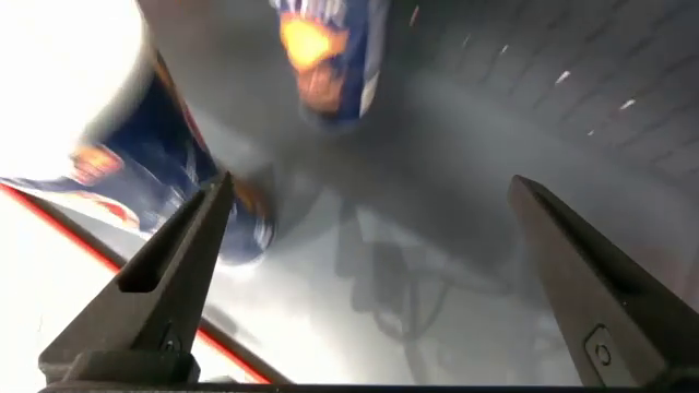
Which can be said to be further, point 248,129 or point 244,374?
point 248,129

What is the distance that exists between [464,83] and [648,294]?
0.298 metres

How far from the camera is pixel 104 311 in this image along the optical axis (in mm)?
71

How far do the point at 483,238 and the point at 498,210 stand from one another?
30 millimetres

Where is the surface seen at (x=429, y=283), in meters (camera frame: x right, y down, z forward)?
(0.066, 0.071, 0.291)

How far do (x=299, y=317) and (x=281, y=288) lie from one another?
0.091ft

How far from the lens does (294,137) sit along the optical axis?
1.137 feet

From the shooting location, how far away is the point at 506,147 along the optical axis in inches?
13.05

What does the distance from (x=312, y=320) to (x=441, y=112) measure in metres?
0.226

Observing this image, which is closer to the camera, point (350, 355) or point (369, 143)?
point (350, 355)

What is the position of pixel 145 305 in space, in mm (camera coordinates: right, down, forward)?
(-41, 22, 72)

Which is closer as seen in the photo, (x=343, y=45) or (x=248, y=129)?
(x=343, y=45)

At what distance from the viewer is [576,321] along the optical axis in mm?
89

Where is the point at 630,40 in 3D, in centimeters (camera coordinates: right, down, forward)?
(18.9, -10.5, 23.7)

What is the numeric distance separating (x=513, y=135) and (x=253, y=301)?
0.277 meters

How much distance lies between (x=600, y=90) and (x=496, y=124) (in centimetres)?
8.7

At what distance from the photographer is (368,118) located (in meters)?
0.350

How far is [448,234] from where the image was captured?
0.305 meters

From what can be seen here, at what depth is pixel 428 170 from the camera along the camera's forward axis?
1.073ft

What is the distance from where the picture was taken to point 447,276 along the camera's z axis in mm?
293

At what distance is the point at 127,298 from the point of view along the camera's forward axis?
0.074 meters
